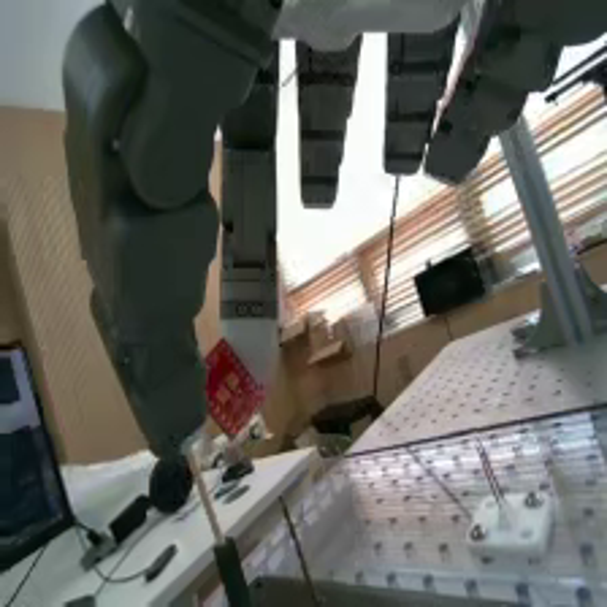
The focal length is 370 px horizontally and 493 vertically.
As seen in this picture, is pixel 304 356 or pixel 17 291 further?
pixel 304 356

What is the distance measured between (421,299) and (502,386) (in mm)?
2287

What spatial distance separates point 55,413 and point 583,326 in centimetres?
245.9

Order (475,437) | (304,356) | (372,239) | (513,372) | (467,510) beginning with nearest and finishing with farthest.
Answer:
1. (467,510)
2. (475,437)
3. (513,372)
4. (372,239)
5. (304,356)

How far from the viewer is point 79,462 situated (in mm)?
2101

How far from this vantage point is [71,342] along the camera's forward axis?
2248 mm

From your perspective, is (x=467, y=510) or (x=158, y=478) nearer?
(x=467, y=510)

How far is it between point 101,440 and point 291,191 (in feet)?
7.954

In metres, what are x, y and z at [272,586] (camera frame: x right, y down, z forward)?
(-0.025, 0.152, 0.262)

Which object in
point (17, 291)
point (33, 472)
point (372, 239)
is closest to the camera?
point (33, 472)

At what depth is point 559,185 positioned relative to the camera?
208.5 cm

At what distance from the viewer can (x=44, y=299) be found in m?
2.209

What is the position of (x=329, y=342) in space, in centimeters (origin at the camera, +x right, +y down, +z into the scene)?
(20.5, 28.3, 349.6)

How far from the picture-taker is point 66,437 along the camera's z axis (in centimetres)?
208.3

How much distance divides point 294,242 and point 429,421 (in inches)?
136.89

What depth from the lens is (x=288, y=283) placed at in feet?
12.874

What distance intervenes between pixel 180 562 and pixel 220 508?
0.495 feet

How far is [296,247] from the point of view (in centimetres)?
381.9

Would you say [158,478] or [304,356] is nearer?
[158,478]

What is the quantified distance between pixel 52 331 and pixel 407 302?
93.39 inches

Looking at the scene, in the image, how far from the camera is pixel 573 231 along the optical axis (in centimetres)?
205.4

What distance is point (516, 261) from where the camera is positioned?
7.452 ft

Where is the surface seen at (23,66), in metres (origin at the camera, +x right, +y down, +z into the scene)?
(-1.814, -1.138, 2.355)
